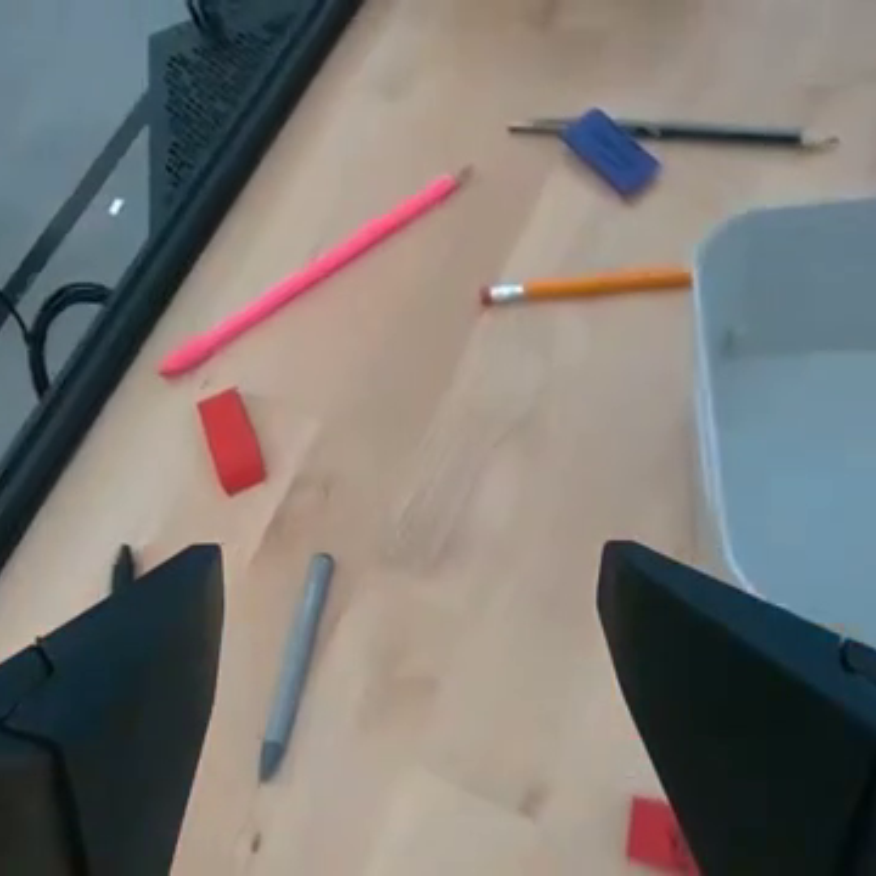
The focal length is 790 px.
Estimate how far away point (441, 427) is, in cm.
33.8
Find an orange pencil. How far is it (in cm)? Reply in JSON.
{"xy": [587, 290], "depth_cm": 34.7}
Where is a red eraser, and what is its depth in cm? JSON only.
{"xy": [229, 441], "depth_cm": 35.5}
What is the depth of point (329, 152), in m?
0.43
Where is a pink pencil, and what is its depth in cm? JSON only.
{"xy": [312, 268], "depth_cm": 38.9}
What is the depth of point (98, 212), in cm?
180.0
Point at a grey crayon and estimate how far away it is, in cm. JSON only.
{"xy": [288, 660], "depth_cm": 30.5}
